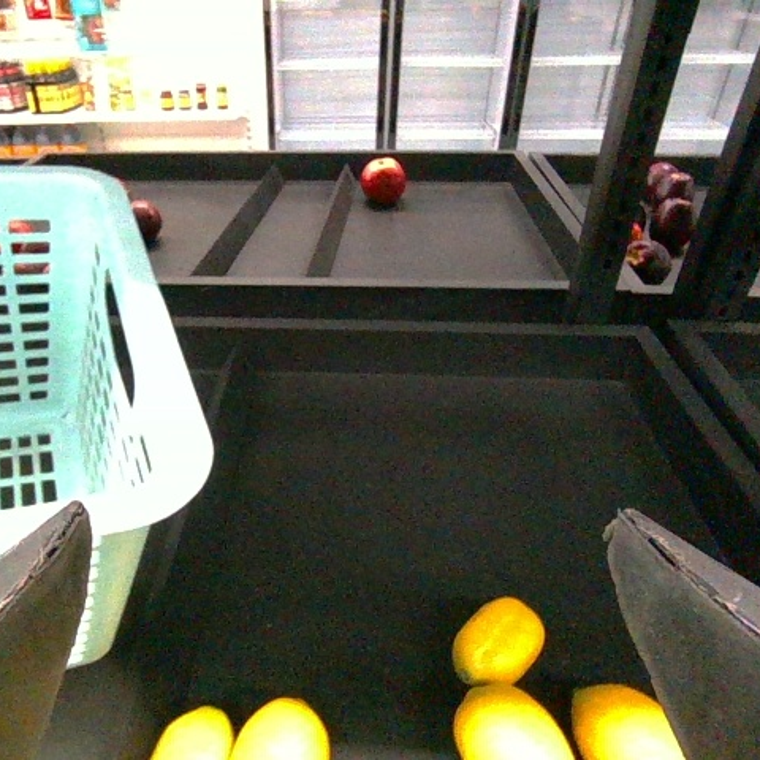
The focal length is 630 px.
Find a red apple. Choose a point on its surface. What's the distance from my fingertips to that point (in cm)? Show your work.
Where the fingertips would meet: at (347, 529), depth: about 10.0 cm
Red apple: at (385, 179), depth: about 132.2 cm
Forward = object depth - fingertip depth = 132.2 - 10.0 = 122.2 cm
Right of the fingertips: about 17.5 cm
Down from the fingertips: about -46.0 cm
Distance = sqrt(forward^2 + right^2 + down^2) = sqrt(122.2^2 + 17.5^2 + (-46.0)^2) = 131.7 cm
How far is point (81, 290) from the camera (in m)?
0.432
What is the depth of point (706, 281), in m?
0.800
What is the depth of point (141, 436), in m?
0.278
